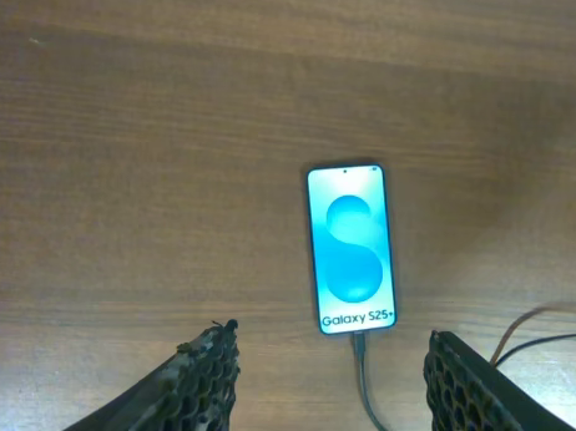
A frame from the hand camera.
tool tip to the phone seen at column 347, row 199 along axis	28 cm.
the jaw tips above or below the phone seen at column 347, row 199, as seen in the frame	Below.
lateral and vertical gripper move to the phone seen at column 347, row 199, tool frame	Right by 1 cm / down by 9 cm.
